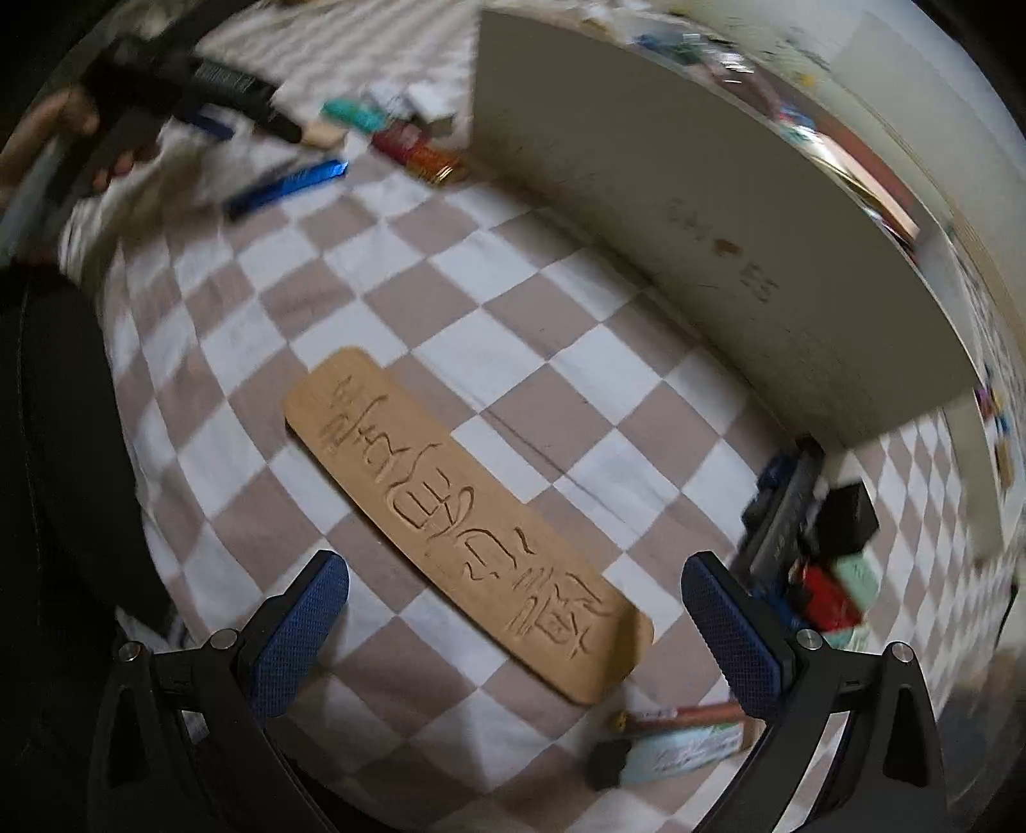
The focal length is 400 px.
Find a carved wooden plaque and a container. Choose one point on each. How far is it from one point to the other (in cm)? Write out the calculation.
Carved wooden plaque: pixel (462, 507), depth ≈ 13.9 cm
Container: pixel (706, 225), depth ≈ 13.5 cm
Difference across the image ≈ 15.2 cm
Depth difference = 13.9 - 13.5 = 0.4 cm
Total distance = √(difference across the image² + depth difference²) = √(15.2² + 0.4²) = 15.2 cm
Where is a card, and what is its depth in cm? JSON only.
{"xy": [680, 737], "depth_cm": 11.3}
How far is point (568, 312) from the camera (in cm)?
17.0
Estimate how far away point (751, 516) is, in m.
0.150
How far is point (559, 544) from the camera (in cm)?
13.8
